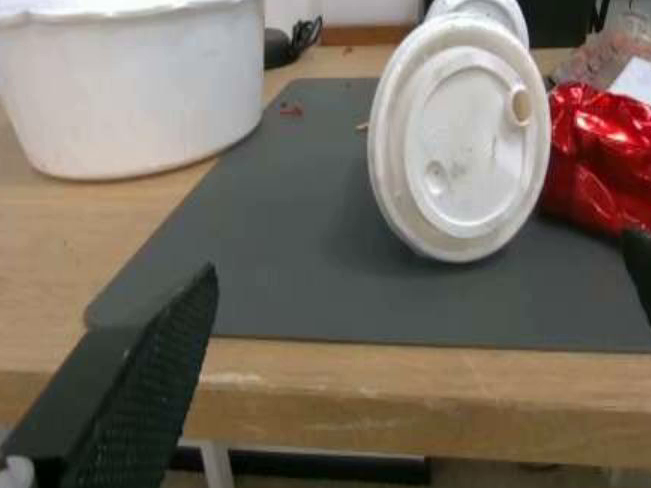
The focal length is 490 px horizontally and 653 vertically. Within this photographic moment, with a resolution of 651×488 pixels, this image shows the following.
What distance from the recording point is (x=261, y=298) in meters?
0.238

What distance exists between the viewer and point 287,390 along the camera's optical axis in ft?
0.623

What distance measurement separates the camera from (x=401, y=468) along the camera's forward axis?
1116 mm

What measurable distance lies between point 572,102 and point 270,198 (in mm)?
188

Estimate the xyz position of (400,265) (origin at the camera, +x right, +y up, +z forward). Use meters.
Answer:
(0.038, -0.008, 0.246)

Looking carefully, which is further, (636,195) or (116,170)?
(116,170)

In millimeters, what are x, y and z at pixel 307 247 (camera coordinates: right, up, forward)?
(-9, -1, 271)

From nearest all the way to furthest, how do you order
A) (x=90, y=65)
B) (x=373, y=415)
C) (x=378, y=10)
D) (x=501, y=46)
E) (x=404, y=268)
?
1. (x=373, y=415)
2. (x=501, y=46)
3. (x=404, y=268)
4. (x=90, y=65)
5. (x=378, y=10)

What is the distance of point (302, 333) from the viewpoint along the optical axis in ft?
0.700

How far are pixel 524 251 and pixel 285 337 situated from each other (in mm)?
125

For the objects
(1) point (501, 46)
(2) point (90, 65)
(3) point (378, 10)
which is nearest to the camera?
(1) point (501, 46)

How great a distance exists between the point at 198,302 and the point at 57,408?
0.036 metres

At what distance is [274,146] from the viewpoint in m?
0.405

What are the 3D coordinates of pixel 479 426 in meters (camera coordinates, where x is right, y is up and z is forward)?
(0.056, -0.050, 0.174)

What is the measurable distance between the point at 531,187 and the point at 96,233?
0.255 meters

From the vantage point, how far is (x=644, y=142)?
0.230 meters

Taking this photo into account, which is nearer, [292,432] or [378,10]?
[292,432]

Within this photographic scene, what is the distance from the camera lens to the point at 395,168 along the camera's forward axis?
0.714ft

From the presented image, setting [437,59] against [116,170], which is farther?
[116,170]

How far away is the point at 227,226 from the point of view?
30.1 centimetres

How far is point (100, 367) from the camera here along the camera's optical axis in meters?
0.084

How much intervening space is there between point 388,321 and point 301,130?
24.7 cm

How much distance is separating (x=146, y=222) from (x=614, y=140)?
0.894ft
